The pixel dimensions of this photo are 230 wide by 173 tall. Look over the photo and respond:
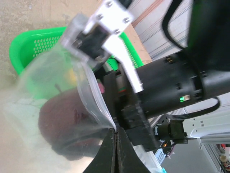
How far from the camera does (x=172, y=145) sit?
582 millimetres

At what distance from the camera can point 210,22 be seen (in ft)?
0.288

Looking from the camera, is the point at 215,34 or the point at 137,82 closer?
the point at 215,34

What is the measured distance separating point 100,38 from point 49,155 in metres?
0.326

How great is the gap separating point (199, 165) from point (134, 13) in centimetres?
86.4

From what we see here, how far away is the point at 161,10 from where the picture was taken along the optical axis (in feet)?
2.282

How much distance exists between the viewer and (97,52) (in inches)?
4.11

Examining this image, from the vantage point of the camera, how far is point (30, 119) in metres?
0.310

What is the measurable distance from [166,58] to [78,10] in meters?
0.527

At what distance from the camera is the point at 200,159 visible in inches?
28.05

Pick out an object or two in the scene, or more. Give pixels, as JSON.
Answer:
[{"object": "zipper", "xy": [94, 97]}, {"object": "maroon fruit", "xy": [68, 126]}]

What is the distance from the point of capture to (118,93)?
127 millimetres

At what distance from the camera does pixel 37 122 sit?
1.018 feet

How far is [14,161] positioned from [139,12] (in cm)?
81.7

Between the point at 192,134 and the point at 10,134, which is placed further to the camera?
the point at 192,134

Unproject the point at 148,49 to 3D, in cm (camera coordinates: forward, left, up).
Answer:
(81.5, -20.4, 20.7)

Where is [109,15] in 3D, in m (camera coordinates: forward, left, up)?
(0.085, 0.002, 0.043)
